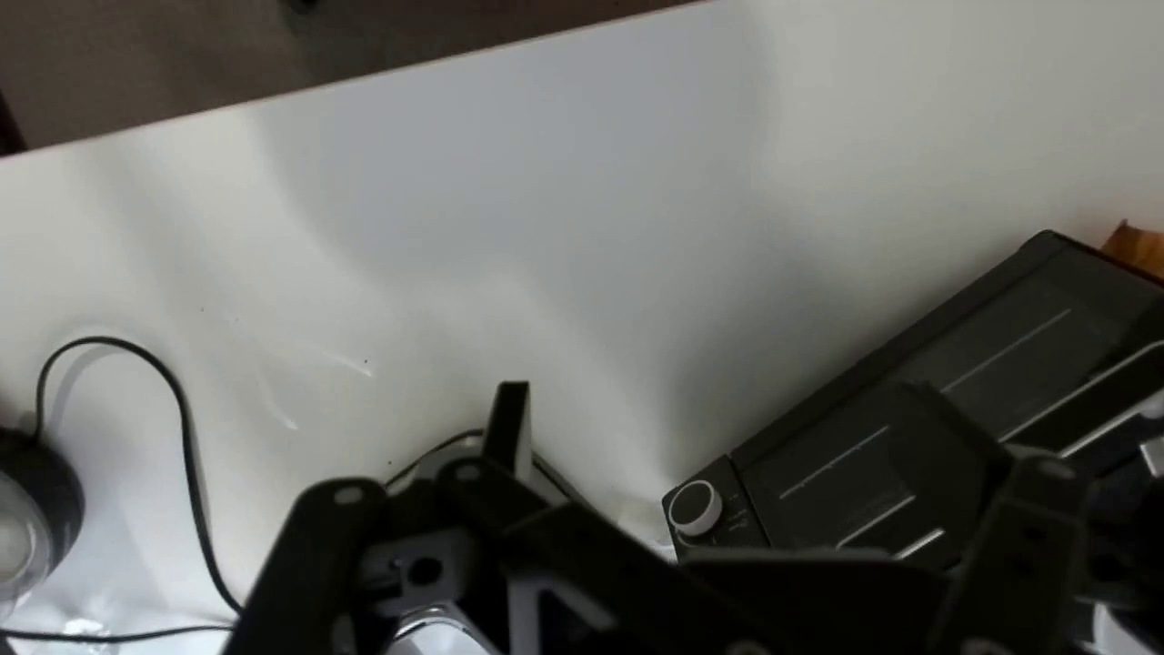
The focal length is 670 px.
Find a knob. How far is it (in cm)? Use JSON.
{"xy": [697, 503], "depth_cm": 51.4}
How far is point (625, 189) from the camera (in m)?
0.495
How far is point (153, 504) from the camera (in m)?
0.604
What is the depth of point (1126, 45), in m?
0.452
